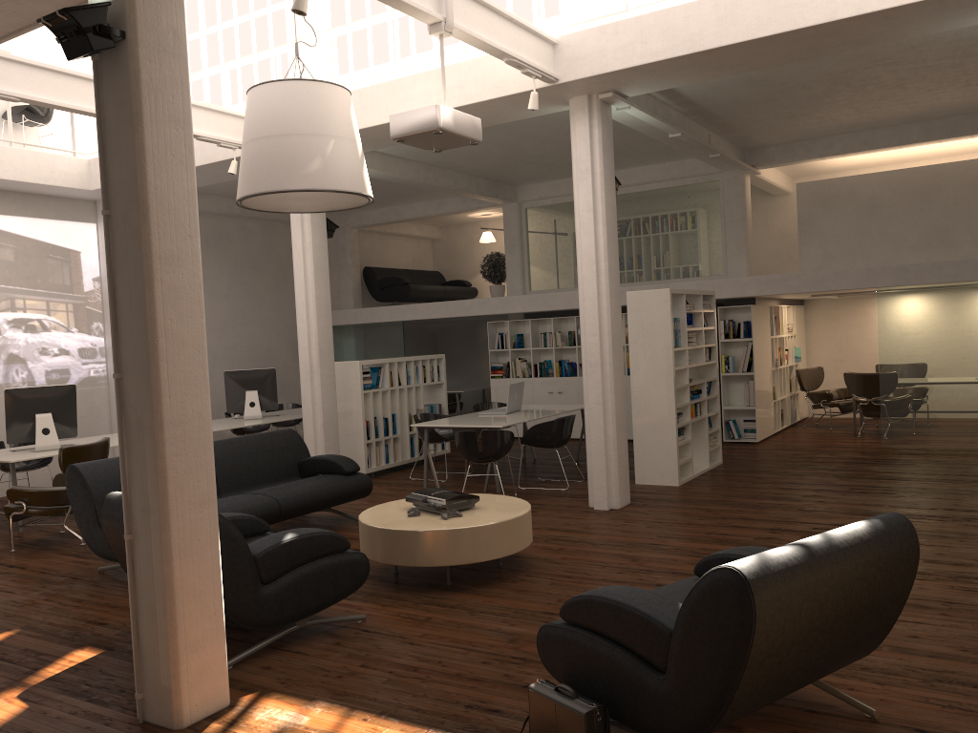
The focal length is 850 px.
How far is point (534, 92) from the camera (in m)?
9.149
